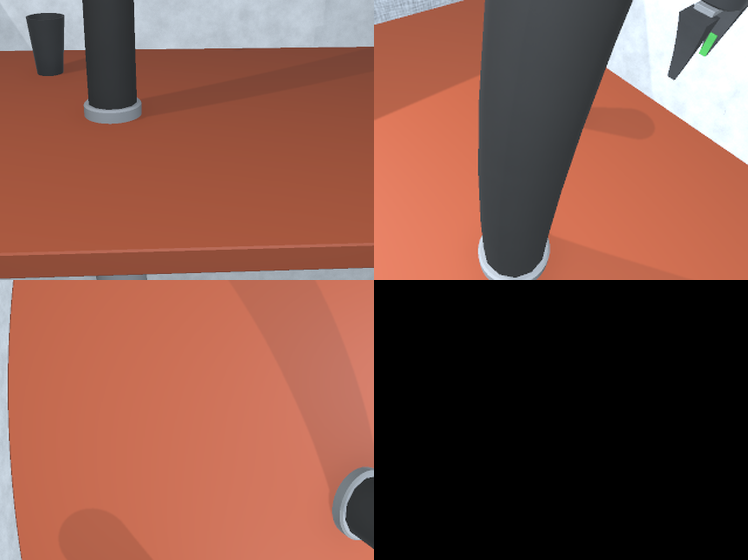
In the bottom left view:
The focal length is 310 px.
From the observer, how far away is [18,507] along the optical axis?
0.962ft

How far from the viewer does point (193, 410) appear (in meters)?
0.312

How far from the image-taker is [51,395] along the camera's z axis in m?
0.292

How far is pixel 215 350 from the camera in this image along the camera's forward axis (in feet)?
1.021

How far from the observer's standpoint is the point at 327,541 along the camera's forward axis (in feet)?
1.137

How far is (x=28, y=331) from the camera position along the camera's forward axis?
284 mm
